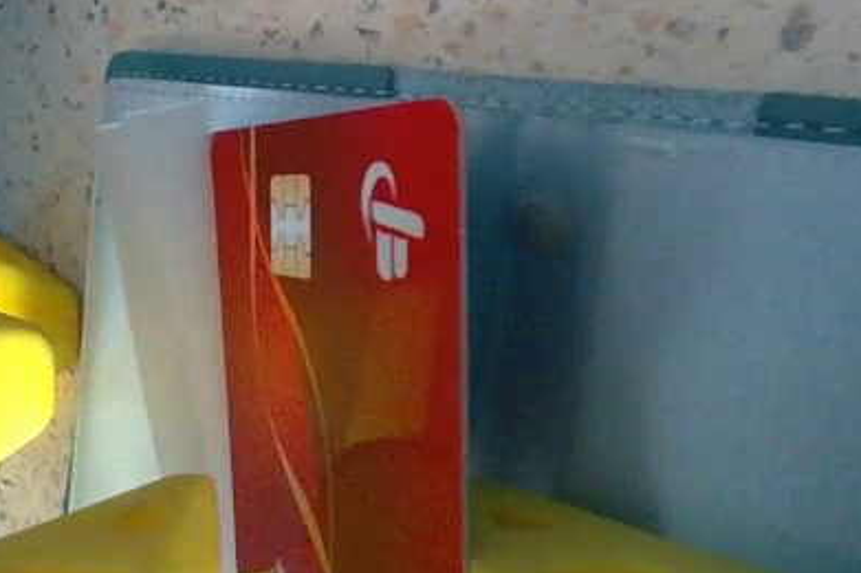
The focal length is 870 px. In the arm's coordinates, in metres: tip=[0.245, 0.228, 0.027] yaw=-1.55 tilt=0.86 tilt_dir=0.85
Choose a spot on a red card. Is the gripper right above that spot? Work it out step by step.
Red card: pixel (340, 300)
Spot straight below the gripper: (322, 518)
Gap right in the image ≈ 0.008 m
Gap up in the image ≈ 0.024 m
Image right, in the arm's axes = (cos(yaw), sin(yaw)) = (cos(-1.55), sin(-1.55)) = (0.021, -1.000)
Image up, in the arm's axes = (-sin(yaw), cos(yaw)) = (1.000, 0.021)
Move = gap right × image right + gap up × image up = 0.008 × (0.021, -1.000) + 0.024 × (1.000, 0.021) = (0.024, -0.007) m
Goal = tip + move = (0.245, 0.228) + (0.024, -0.007) = (0.269, 0.221) m
Length of the move = √(0.024² + (-0.007)²) = 0.025 m
Lined up (within 0.02 m)? 0.025 ≥ 0.02, so no
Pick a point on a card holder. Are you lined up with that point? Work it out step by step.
Card holder: pixel (747, 325)
Spot straight below the gripper: (322, 518)
Gap right in the image ≈ 0.039 m
Gap up in the image ≈ 0.021 m
Image right, in the arm's axes = (cos(yaw), sin(yaw)) = (cos(-1.55), sin(-1.55)) = (0.021, -1.000)
Image up, in the arm's axes = (-sin(yaw), cos(yaw)) = (1.000, 0.021)
Move = gap right × image right + gap up × image up = 0.039 × (0.021, -1.000) + 0.021 × (1.000, 0.021) = (0.022, -0.039) m
Goal = tip + move = (0.245, 0.228) + (0.022, -0.039) = (0.267, 0.189) m
Length of the move = √(0.022² + (-0.039)²) = 0.045 m
Lined up (within 0.02 m)? 0.045 ≥ 0.02, so no
